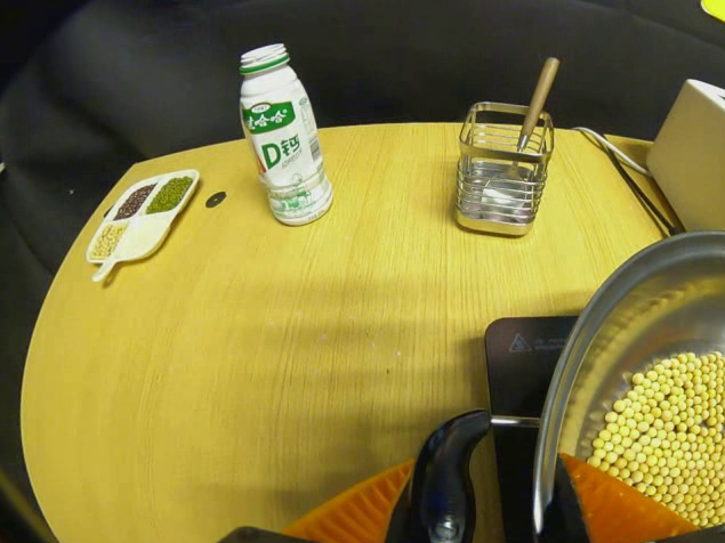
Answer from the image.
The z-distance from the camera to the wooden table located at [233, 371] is 26.7 centimetres.
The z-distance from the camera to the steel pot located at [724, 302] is 13.8 centimetres.
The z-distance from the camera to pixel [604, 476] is 8.6 centimetres.
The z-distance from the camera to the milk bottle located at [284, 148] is 29.3 centimetres.
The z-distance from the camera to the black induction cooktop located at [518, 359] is 17.1 centimetres.
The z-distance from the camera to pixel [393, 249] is 31.8 centimetres.
